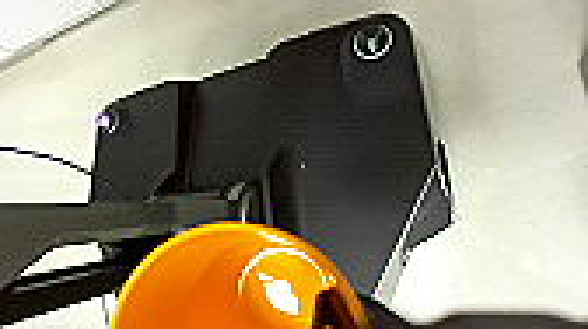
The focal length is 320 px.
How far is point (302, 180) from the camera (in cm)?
45.0
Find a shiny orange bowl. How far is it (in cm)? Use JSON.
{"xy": [229, 285], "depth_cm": 16.9}
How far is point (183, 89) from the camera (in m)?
0.610
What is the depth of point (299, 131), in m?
0.472
